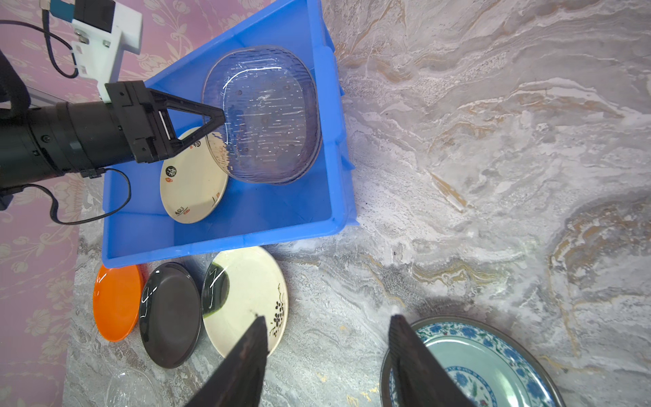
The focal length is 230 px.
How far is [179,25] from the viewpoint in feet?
1.362

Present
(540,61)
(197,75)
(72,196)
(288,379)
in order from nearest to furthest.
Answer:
(540,61), (288,379), (197,75), (72,196)

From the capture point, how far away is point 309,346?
29.1 cm

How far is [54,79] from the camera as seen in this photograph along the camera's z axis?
0.518 m

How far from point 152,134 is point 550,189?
388mm

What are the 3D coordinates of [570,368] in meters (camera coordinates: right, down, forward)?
(0.213, 0.137, 0.198)

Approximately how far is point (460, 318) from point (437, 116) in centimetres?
20.2

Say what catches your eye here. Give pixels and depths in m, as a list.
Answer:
- cream plate [247, 296]: 0.333 m
- blue-patterned plate [475, 366]: 0.221 m

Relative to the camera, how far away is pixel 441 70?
27.1 centimetres

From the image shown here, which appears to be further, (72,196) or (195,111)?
(72,196)

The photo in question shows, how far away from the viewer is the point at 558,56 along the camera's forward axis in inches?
9.01

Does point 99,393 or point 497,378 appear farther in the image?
point 99,393

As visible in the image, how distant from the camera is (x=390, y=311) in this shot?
0.260 metres

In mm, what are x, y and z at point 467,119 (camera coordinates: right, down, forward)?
(158, -83, 254)

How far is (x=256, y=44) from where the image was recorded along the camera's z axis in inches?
11.30

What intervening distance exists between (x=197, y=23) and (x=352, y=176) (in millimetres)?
399

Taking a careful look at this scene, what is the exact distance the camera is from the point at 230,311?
34.1 centimetres

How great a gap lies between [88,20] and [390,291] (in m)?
0.386
